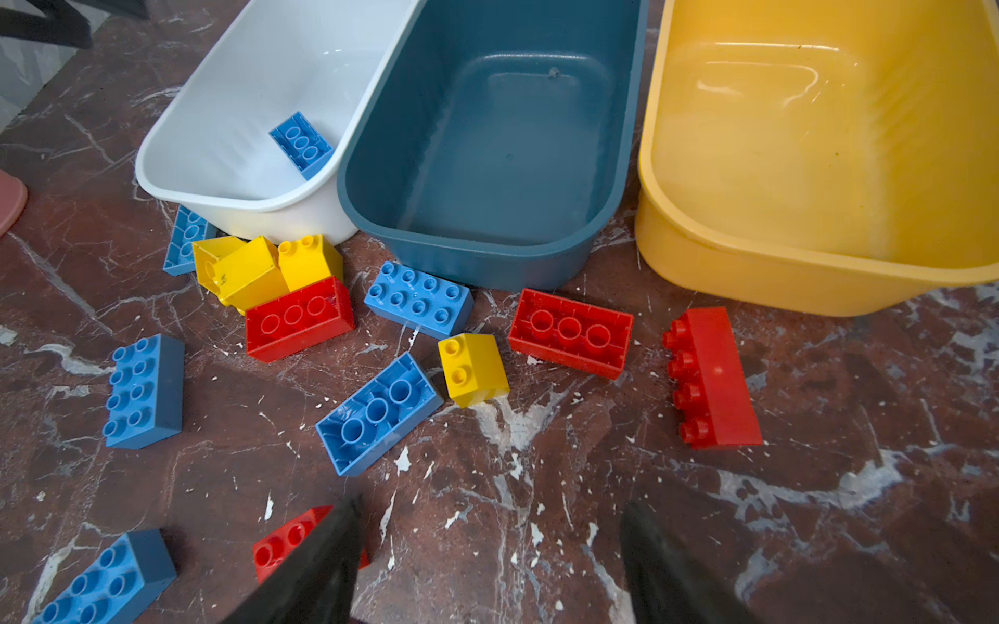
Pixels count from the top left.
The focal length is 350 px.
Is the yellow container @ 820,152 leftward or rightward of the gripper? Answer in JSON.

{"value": "right"}

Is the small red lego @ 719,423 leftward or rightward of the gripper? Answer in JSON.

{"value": "right"}

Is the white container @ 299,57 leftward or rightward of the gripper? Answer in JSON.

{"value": "left"}

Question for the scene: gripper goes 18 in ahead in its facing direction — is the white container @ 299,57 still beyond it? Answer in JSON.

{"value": false}

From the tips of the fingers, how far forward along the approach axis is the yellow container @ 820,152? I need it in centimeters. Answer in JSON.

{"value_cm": 20}

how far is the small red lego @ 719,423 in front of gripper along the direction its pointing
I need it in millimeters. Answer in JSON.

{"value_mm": 62}

